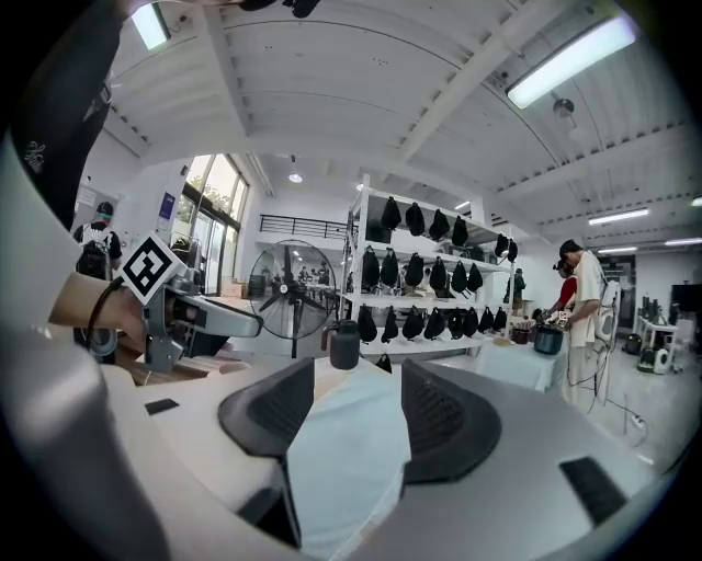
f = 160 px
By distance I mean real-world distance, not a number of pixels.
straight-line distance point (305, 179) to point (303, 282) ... 5.43m
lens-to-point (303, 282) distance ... 1.32m
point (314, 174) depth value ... 4.96m
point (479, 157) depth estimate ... 1.61m
